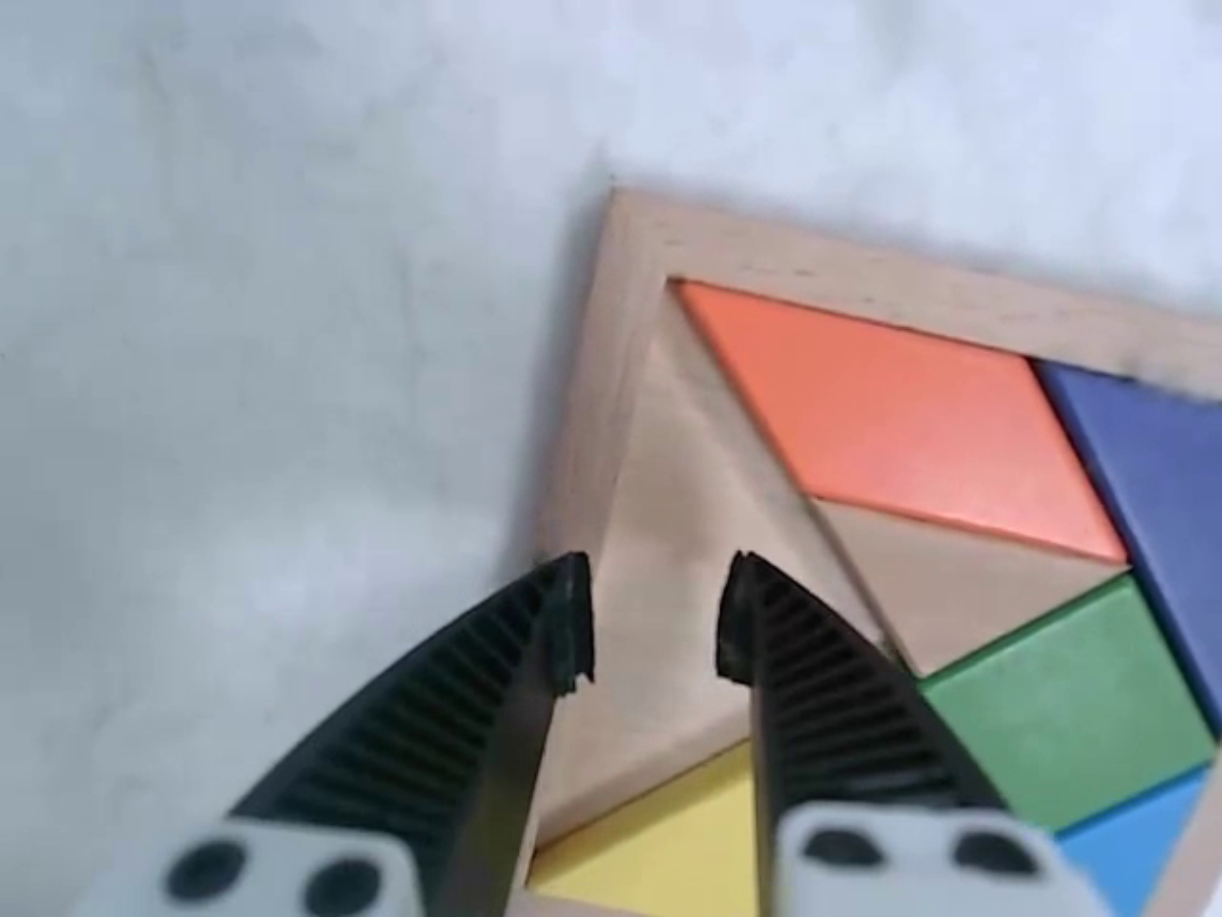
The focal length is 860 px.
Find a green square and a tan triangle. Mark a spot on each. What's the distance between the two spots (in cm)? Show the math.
Green square: pixel (1075, 711), depth ≈ 12.5 cm
Tan triangle: pixel (951, 591), depth ≈ 12.3 cm
Difference in the image plane ≈ 2.6 cm
Depth difference = 12.5 - 12.3 = 0.2 cm
Total distance = √(difference in the image plane² + depth difference²) = √(2.6² + 0.2²) = 2.6 cm
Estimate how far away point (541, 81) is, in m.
0.12
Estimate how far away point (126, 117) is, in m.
0.12
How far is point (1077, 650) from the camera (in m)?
0.12
